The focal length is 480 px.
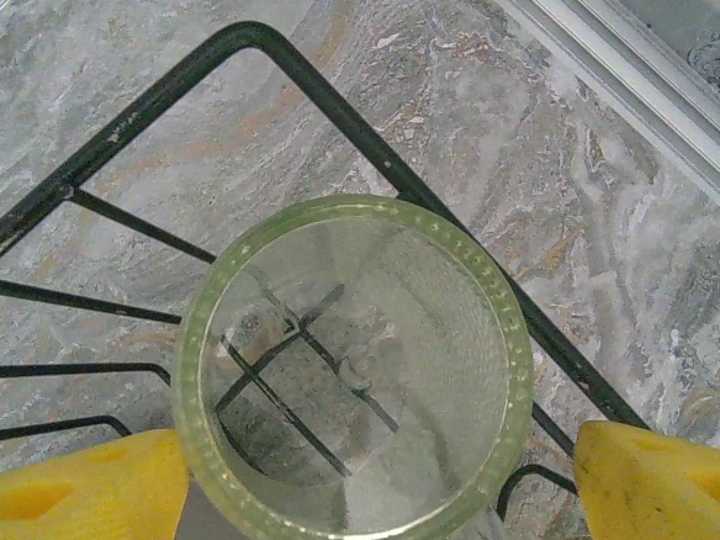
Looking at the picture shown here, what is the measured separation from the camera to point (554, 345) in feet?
0.316

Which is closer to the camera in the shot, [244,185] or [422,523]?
[422,523]

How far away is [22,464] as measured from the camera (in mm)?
207

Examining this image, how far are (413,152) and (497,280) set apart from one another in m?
0.133

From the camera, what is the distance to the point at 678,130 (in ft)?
0.725

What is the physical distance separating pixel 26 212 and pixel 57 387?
146 mm

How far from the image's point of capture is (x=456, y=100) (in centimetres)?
21.4

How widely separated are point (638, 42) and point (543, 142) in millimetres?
106

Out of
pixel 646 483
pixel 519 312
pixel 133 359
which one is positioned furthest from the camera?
pixel 133 359

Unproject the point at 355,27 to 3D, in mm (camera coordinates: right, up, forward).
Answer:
(-2, 109, 215)

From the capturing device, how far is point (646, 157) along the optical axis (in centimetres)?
21.4

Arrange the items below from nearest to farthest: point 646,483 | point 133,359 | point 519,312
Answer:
point 646,483 < point 519,312 < point 133,359

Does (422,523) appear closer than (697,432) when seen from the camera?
Yes

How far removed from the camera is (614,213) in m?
0.213

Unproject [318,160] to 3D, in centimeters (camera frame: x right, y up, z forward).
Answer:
(-1.8, 4.8, 21.3)

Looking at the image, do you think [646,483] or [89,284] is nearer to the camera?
[646,483]

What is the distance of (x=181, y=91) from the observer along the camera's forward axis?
0.316 ft

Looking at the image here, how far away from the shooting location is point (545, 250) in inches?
8.35

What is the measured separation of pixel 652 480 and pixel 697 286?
0.599 ft

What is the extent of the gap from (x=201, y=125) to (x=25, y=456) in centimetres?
16.0

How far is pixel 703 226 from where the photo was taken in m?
0.213

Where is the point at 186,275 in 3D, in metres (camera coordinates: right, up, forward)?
(-0.075, -0.002, 0.210)

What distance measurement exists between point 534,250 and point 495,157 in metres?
0.045
